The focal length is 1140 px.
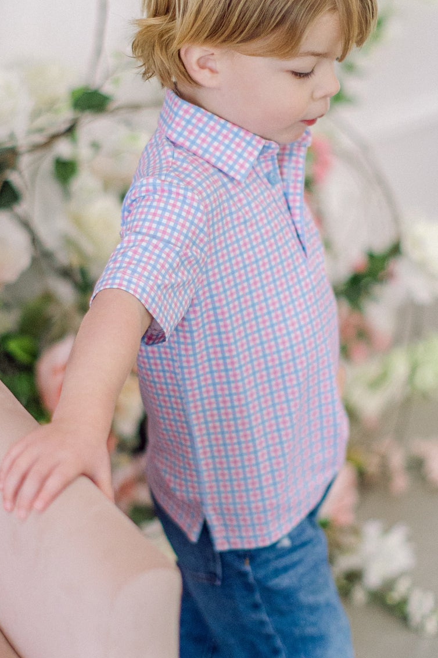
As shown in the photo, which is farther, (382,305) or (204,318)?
(382,305)

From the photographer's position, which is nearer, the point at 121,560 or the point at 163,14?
the point at 121,560

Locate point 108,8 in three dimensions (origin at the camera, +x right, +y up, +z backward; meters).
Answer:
(-0.17, 0.49, -1.73)

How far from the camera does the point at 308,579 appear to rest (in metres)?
1.22

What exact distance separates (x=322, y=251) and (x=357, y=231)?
1107 mm

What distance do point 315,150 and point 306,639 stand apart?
883mm

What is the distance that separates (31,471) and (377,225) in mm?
1591

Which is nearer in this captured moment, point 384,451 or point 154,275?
point 154,275

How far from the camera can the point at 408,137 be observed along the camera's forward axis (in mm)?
2419

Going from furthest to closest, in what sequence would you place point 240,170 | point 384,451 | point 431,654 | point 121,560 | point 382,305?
1. point 382,305
2. point 384,451
3. point 431,654
4. point 240,170
5. point 121,560

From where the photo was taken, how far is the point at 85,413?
0.89 metres

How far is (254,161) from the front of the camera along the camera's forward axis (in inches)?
42.1

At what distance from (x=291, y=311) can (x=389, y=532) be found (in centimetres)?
83

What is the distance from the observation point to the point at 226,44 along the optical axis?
3.35 feet

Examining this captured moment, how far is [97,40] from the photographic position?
5.65 ft

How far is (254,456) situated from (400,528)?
693 millimetres

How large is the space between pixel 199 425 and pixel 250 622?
24cm

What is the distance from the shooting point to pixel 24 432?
0.96 meters

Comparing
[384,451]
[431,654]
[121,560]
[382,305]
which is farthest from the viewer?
[382,305]

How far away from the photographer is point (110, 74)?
1.73 metres

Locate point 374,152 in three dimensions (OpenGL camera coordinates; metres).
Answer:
(0.32, 0.37, -2.35)

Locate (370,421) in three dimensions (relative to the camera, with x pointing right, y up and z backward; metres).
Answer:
(0.27, -0.17, -2.04)

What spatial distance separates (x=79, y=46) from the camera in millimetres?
1717
